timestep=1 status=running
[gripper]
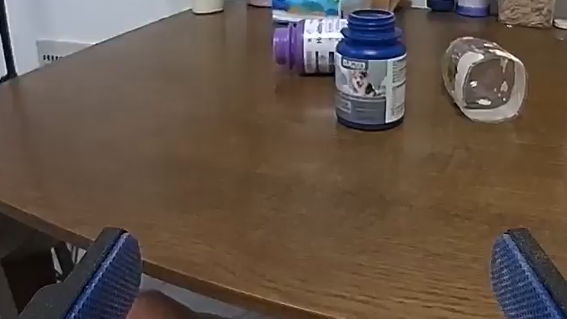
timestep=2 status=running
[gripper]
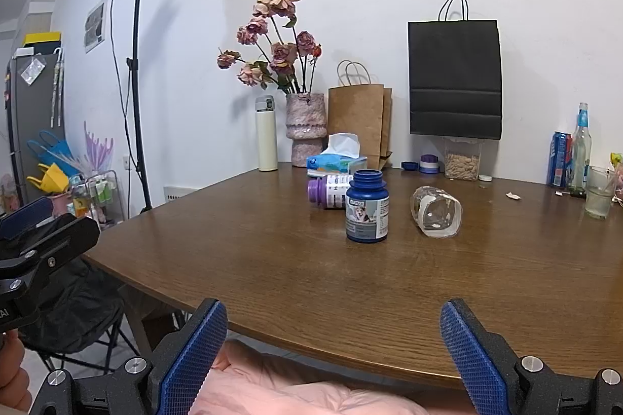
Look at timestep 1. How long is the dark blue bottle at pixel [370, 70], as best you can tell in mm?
107 millimetres.
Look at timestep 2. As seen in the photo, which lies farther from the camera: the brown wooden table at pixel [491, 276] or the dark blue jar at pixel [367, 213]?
The dark blue jar.
